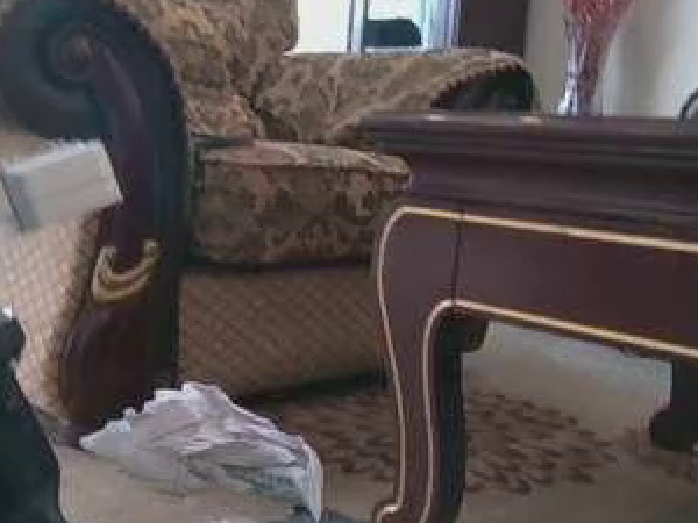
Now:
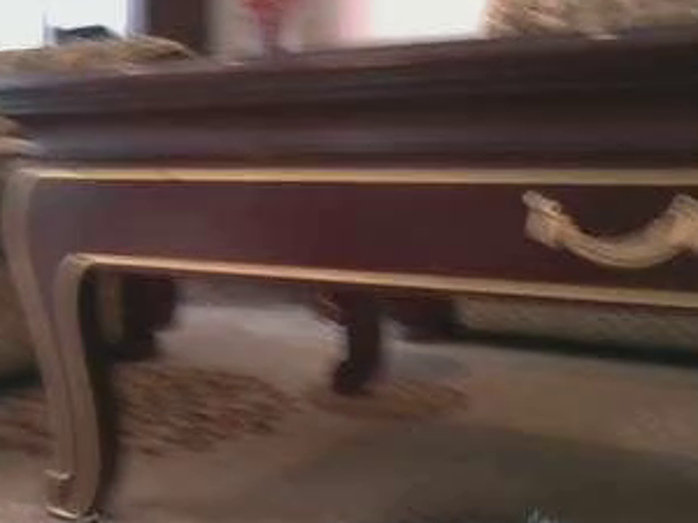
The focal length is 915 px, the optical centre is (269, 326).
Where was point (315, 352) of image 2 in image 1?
[632, 392]
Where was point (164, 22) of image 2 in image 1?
[475, 18]
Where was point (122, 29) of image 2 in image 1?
[430, 21]
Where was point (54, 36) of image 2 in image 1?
[363, 28]
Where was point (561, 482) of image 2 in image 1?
out of view
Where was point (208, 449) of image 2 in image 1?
[526, 494]
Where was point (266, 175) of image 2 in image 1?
[680, 246]
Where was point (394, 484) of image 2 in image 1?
out of view
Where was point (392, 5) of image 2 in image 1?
out of view
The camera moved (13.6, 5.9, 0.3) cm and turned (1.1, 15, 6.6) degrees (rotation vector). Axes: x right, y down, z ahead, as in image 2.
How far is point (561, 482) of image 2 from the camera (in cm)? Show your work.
Match in image 1: out of view, so can't triangulate
Depth ≈ 119.4 cm
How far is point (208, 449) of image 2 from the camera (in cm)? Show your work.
Match in image 1: (526, 494)
Lens distortion: small
Corrected for the turn = (526, 494) rotated by (-1.1, -15, -6.6) degrees = (299, 489)
Disparity in x = 299 - 208 = 91 px
Pixels from centre = 299 - 269 = 30 px
Depth = (focal length * move right - pixels from centre * move ahead) / disparity = (915 * 13.6 - 30 * 0.3) / 91 = (12444 - 9) / 91 = 12435 / 91 = 136.6 cm
